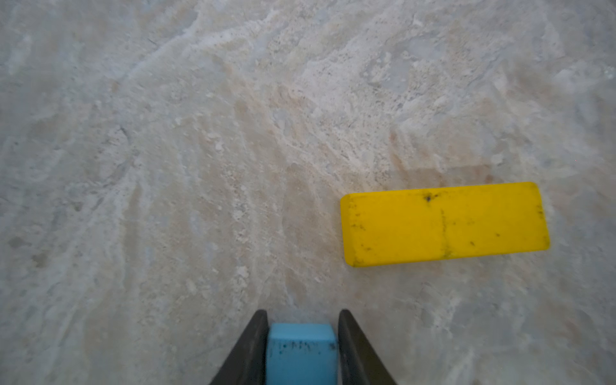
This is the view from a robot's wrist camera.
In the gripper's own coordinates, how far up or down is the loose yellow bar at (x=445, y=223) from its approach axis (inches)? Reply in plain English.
The gripper's vertical error to the loose yellow bar at (x=445, y=223), expressed in its own frame, is 1.4 in up.
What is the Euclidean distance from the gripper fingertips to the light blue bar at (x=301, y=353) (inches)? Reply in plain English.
The gap between the jaw tips and the light blue bar at (x=301, y=353) is about 0.6 in.
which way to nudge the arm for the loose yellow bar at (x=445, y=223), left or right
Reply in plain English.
From the hand's current position, the loose yellow bar at (x=445, y=223) is to the right.
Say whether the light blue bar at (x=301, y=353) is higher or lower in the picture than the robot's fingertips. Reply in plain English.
In the picture, the light blue bar at (x=301, y=353) appears lower than the robot's fingertips.
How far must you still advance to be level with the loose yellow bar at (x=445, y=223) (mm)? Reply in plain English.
The remaining forward travel before the fingers are even with the loose yellow bar at (x=445, y=223) is 18 mm.
